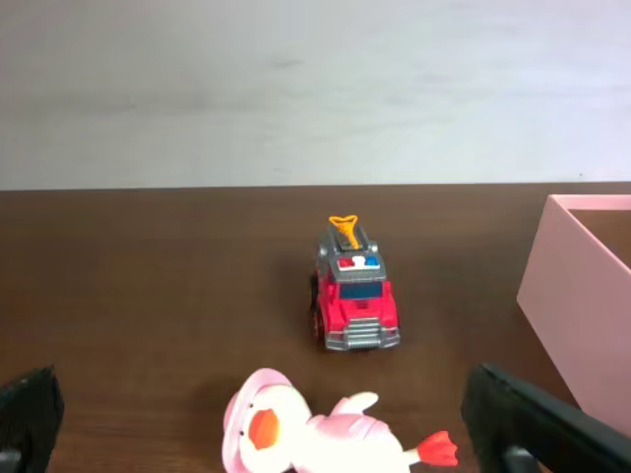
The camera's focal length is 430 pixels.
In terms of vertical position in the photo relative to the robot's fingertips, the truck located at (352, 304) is further up.
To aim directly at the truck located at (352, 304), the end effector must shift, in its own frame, down.
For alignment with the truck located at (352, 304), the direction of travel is right.
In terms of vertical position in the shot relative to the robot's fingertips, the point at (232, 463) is further down.
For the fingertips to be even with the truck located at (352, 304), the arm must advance 200 millimeters.
